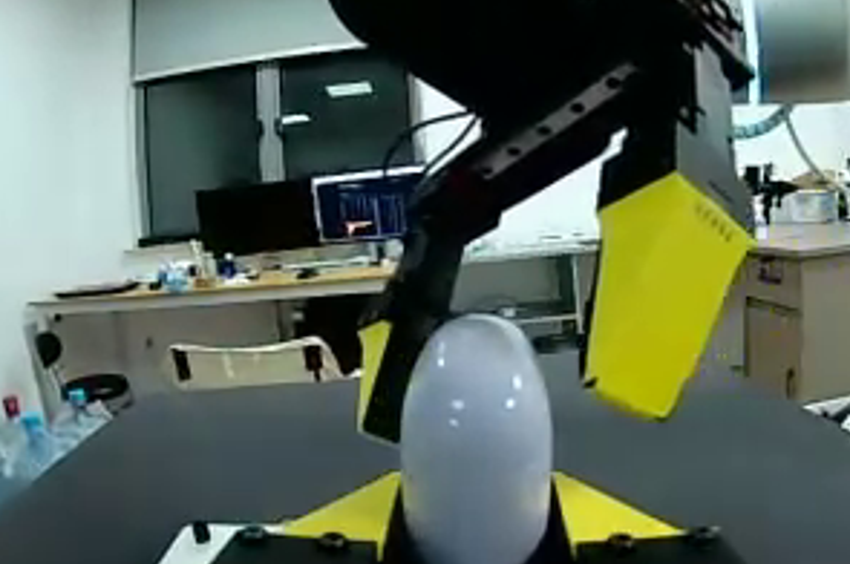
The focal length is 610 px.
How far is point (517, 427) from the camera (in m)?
0.095
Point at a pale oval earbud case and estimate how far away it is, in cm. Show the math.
Pixel: (476, 410)
Edges: (400, 461), (550, 470)
Size in pixels = sqrt((550 - 400)^2 + (470 - 461)^2) = 150 px
True size ≈ 2.5 cm
Distance from the camera = focal length * true size / size in pixels = 610 * 2.5 / 150 = 10.2 cm
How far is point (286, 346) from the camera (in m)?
1.488
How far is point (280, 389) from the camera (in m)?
0.685
